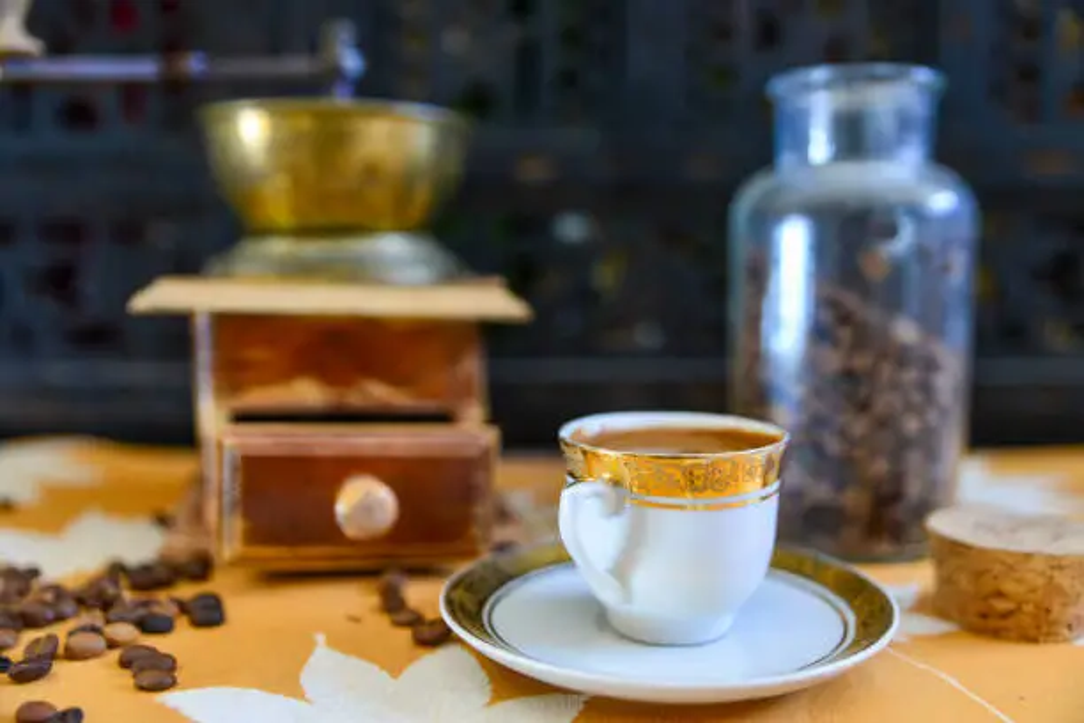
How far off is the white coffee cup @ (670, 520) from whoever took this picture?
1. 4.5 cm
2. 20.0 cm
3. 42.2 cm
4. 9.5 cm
3.
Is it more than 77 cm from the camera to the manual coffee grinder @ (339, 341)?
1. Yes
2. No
2.
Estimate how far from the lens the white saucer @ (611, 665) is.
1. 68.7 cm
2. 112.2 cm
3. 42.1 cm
3.
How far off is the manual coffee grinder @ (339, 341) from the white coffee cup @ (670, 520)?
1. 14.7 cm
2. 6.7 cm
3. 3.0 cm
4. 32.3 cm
1.
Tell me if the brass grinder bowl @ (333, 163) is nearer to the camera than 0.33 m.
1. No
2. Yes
1.
